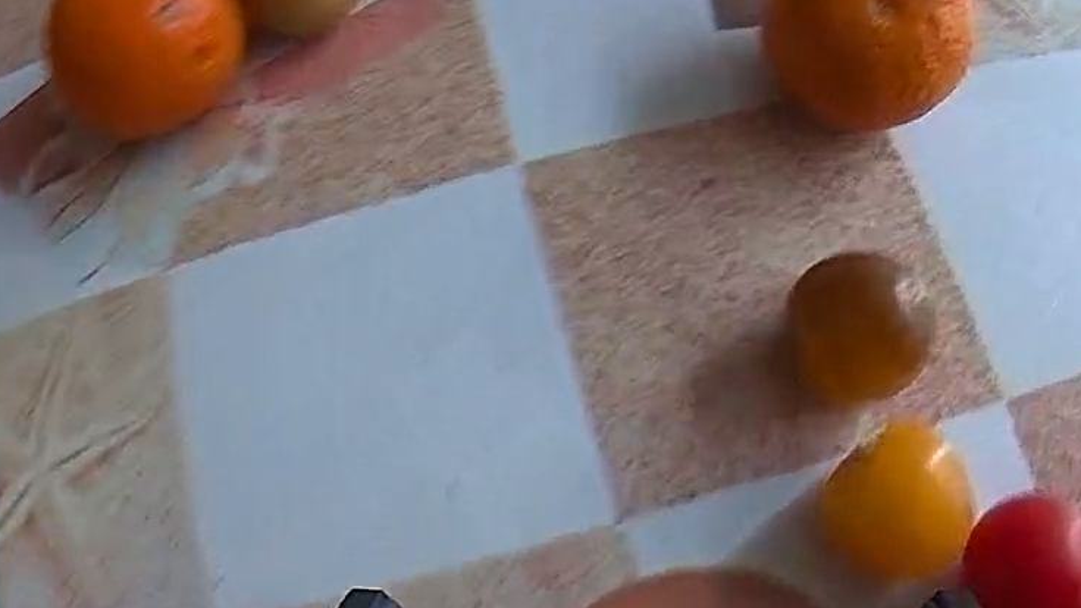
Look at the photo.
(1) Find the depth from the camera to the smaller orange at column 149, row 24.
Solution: 12.6 centimeters.
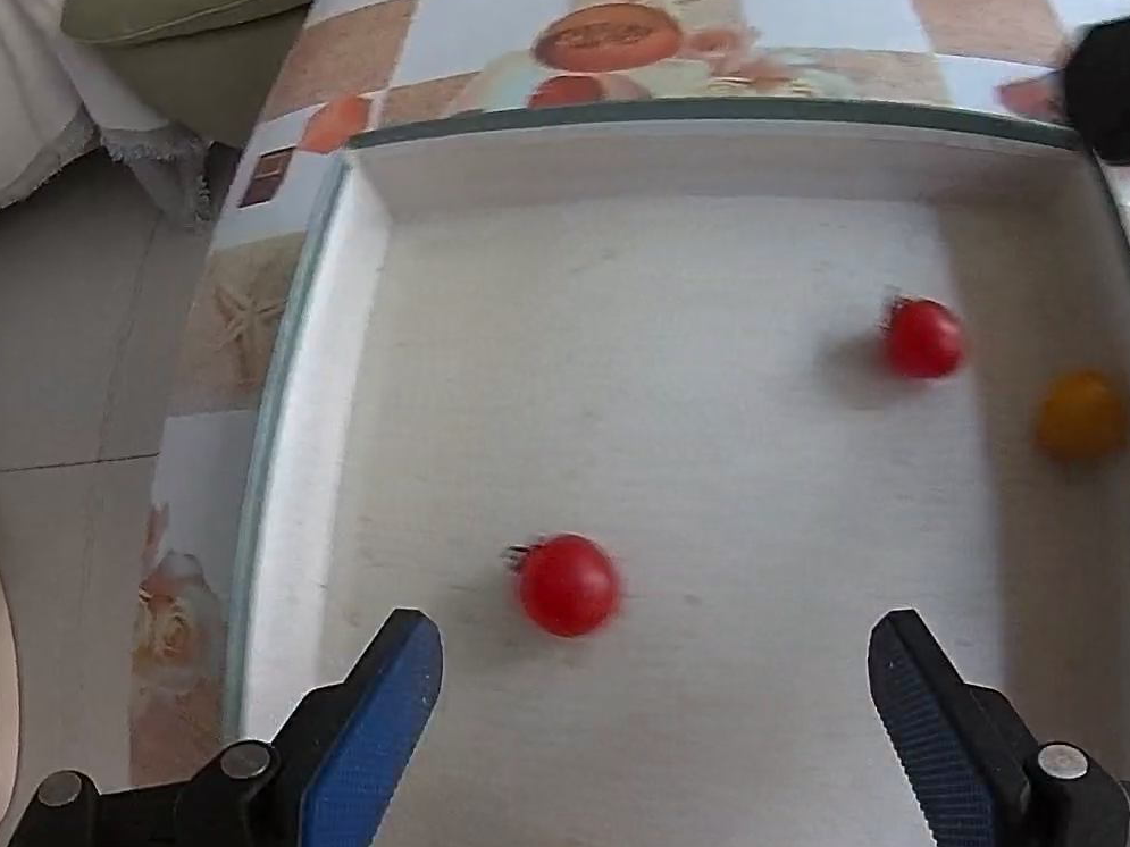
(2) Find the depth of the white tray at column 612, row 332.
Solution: 17.8 centimeters.
